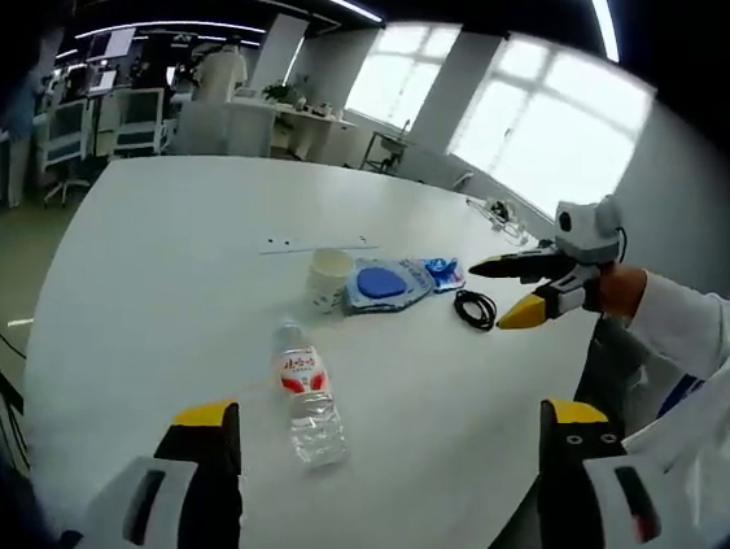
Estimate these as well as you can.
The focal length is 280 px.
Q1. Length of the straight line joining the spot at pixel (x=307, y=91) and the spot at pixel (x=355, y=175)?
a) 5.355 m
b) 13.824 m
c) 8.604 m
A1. a)

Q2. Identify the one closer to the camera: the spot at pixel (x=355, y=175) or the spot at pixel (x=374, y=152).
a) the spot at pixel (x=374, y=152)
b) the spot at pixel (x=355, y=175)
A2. b)

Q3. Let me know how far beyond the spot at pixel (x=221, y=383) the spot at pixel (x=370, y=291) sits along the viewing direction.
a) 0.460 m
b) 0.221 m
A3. b)

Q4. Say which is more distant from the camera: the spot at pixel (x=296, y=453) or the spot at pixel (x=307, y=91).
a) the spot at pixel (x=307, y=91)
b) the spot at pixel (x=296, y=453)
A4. a)

